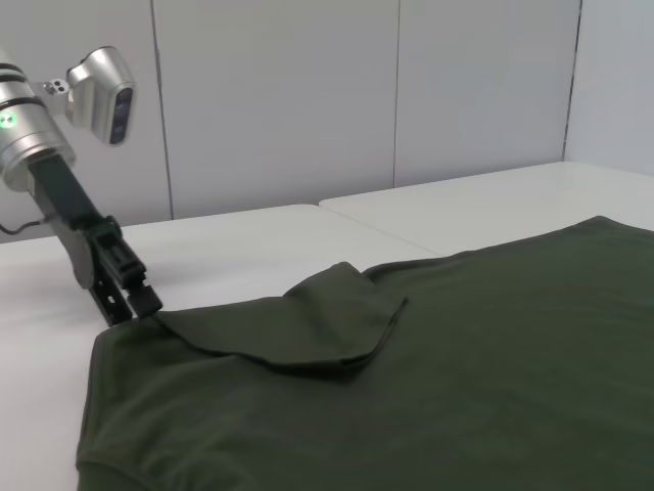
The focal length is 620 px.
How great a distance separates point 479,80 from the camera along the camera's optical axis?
1.130 meters

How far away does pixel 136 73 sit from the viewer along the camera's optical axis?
84.3 centimetres

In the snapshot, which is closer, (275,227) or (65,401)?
(65,401)

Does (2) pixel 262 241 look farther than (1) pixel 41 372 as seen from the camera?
Yes

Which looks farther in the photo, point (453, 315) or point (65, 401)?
point (453, 315)

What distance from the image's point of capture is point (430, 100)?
1094 millimetres

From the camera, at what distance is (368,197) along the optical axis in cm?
99.9

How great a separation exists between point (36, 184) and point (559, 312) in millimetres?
465

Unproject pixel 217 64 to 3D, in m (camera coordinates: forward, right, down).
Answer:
(0.891, -0.166, -0.261)

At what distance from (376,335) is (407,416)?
12.0 cm

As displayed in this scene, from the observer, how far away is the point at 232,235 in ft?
2.628

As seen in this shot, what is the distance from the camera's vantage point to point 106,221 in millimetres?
527

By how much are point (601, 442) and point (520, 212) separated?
0.576 metres

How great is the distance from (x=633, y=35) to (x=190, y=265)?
35.22 inches

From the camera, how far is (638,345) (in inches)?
19.20

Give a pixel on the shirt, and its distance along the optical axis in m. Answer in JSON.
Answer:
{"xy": [429, 369], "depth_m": 0.449}

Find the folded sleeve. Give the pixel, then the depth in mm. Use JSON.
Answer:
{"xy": [327, 318], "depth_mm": 531}

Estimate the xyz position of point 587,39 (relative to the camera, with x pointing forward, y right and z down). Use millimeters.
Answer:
(1180, 479, -392)

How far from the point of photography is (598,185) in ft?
3.465
